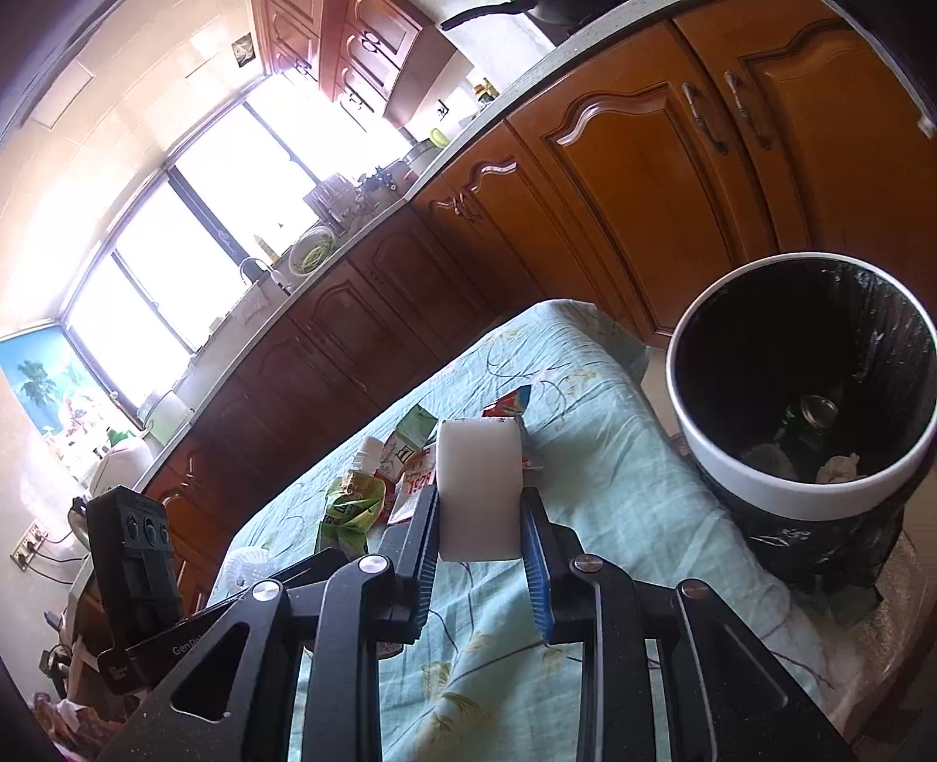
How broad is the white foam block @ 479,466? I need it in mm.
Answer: About 26 mm across.
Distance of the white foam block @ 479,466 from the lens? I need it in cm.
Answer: The camera is 11.2 cm from the white foam block @ 479,466.
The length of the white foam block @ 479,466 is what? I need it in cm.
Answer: Somewhere around 4.6 cm.
